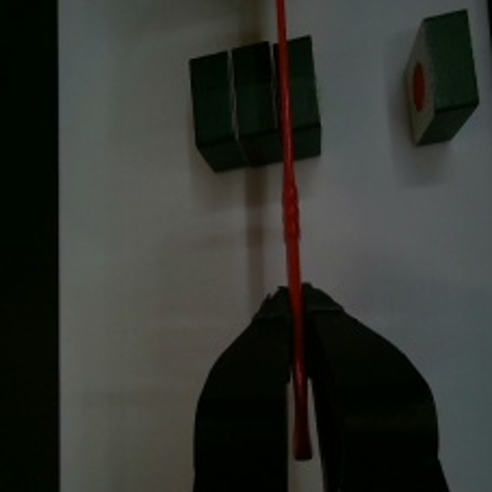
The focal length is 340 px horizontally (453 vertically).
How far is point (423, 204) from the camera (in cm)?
19.3
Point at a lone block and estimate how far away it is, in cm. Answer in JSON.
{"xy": [441, 76], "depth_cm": 16.2}
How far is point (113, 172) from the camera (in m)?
0.216
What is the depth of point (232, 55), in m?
0.173
